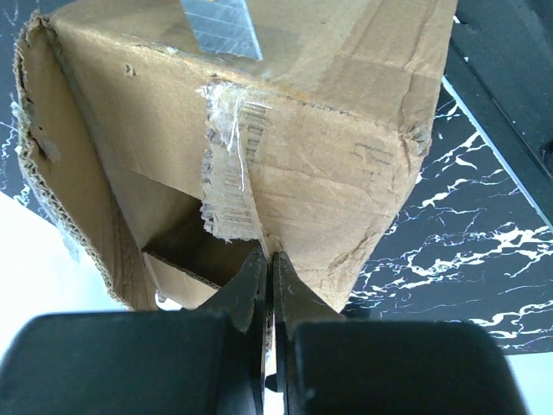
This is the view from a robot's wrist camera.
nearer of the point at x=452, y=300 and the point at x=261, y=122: The point at x=261, y=122
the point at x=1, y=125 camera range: 49.2 cm
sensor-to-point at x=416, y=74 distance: 11.5 cm
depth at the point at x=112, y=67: 12.0 cm
